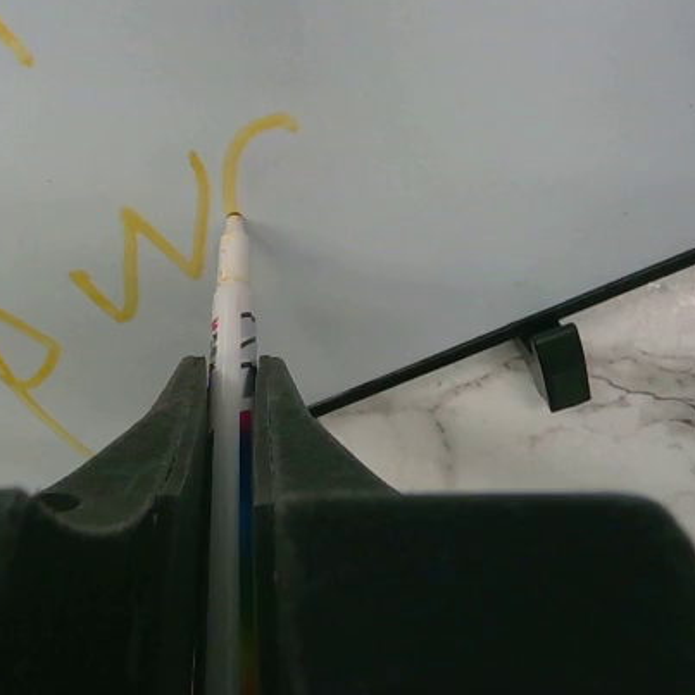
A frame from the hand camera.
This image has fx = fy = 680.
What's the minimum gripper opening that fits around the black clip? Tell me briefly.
It measures about 15 mm.
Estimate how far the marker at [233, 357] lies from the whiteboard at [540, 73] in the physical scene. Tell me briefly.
They're about 102 mm apart.
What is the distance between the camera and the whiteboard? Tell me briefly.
Its depth is about 164 mm.
